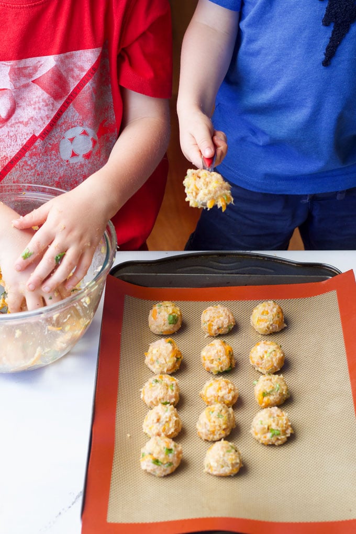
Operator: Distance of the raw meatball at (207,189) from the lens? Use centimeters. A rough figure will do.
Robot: 72 centimetres.
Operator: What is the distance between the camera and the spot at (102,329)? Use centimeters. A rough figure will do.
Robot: 78 centimetres.
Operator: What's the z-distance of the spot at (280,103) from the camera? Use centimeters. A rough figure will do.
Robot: 83 centimetres.
